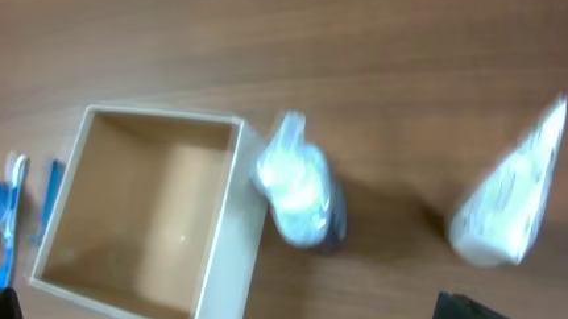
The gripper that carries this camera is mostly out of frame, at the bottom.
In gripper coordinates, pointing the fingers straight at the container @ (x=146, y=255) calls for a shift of 106 mm to the left and 233 mm down.
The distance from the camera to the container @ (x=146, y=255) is 483 mm.
